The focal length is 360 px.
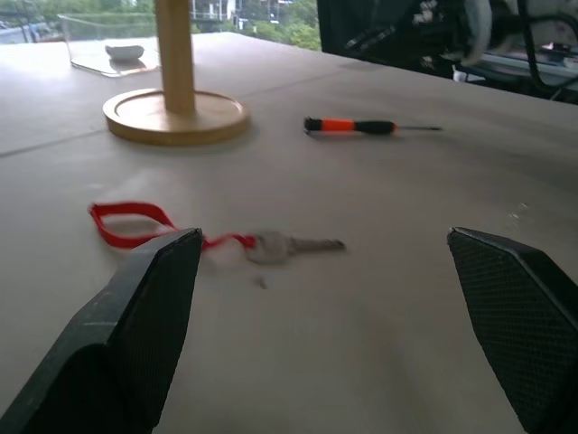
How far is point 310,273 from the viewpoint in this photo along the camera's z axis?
185mm

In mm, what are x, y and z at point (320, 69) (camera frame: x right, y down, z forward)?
(54, -261, 616)

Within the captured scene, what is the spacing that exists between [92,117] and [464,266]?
36.1 centimetres

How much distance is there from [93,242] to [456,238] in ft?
0.582

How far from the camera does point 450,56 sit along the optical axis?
1.125 ft

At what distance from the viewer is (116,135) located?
0.310m

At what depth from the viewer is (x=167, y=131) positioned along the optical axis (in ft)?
0.965

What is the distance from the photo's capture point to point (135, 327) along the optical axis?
2.44 inches

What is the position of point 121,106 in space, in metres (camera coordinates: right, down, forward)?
(-0.160, -0.107, 0.335)

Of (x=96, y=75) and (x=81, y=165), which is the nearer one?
(x=81, y=165)

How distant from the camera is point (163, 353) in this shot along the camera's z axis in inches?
2.86

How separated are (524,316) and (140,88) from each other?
469 mm

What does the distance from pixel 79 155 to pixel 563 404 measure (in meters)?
0.311

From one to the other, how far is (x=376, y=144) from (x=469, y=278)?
0.264 meters

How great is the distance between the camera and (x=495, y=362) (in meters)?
0.079

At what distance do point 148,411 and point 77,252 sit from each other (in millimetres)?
145

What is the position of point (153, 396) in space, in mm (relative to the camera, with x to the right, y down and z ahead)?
(-26, 34, 68)

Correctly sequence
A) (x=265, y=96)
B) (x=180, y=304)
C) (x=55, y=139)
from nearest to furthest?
(x=180, y=304) → (x=55, y=139) → (x=265, y=96)

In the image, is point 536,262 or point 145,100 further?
point 145,100

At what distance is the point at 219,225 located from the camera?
0.210 m

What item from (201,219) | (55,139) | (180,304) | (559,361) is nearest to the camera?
(559,361)

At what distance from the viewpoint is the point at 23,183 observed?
0.766 feet
